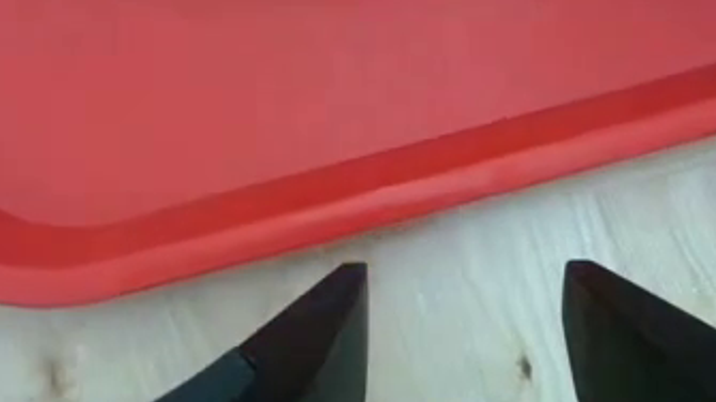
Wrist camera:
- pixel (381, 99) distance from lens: 8 inches
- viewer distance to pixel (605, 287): 4 inches
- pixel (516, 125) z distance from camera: 7 inches
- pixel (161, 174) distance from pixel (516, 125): 4 inches
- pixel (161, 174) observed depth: 8 inches
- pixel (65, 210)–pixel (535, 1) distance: 6 inches
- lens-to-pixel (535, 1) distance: 8 inches
